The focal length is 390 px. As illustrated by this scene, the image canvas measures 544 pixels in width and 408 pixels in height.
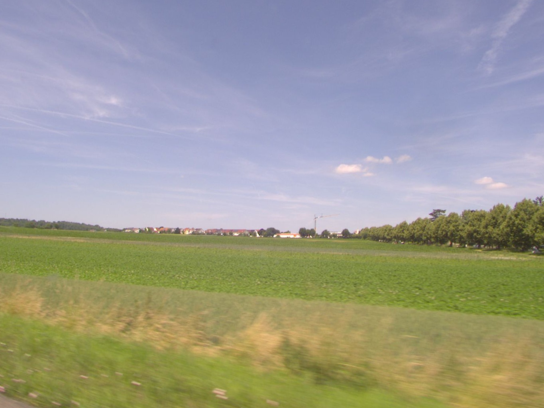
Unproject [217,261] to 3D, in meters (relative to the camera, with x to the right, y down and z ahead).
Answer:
(-5.72, 5.84, 40.47)

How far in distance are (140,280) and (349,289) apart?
500 inches

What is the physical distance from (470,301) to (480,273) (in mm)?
19439

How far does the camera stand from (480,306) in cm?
1729

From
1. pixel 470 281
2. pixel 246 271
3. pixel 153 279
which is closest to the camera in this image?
pixel 153 279

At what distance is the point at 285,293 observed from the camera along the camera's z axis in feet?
64.2

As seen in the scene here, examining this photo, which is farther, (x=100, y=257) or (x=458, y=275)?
(x=100, y=257)

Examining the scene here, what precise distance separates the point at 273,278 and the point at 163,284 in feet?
25.0

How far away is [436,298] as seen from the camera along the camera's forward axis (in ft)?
64.1

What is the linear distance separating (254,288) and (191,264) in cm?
1676

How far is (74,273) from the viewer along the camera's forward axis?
25896 mm

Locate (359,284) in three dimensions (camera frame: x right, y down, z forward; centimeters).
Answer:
(559, 497, 2536)

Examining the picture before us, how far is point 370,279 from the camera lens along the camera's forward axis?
28119mm

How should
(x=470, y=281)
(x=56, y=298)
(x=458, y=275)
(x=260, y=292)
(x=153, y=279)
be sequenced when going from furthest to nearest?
(x=458, y=275), (x=470, y=281), (x=153, y=279), (x=260, y=292), (x=56, y=298)

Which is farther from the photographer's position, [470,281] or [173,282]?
[470,281]

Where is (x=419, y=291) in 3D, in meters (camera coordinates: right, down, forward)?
(8.34, 4.78, 22.60)

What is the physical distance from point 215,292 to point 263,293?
2636mm

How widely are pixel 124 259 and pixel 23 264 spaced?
1129cm

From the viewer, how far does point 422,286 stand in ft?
80.5

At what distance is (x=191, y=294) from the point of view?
1670 cm

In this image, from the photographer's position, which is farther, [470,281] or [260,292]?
[470,281]

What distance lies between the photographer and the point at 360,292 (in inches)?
823

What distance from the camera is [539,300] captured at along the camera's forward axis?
20728mm
